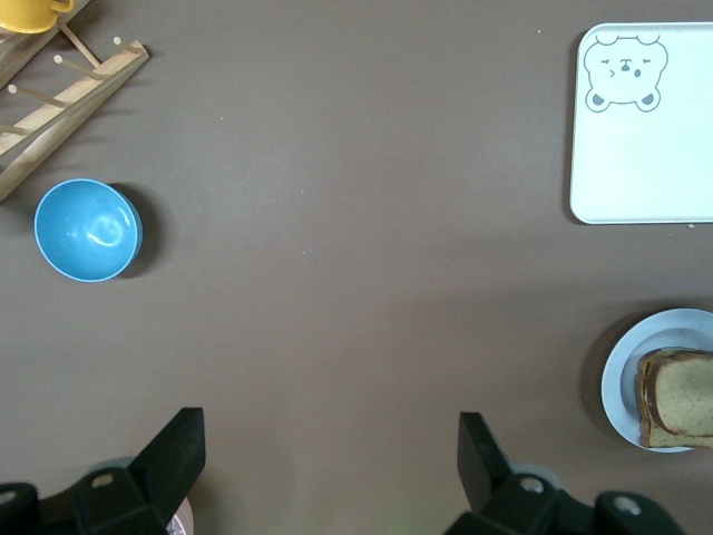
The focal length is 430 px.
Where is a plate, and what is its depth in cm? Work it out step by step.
Pixel: (642, 155)
Endpoints: (641, 23), (641, 222)
Apparent size = 222 - 23 = 199 px
True size ≈ 26.8 cm
Distance from the camera = focal length × true size / apparent size = 430 × 26.8 / 199 = 57.9 cm
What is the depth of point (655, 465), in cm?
67.7
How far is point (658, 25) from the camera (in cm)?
58.0
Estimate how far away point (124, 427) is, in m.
0.66
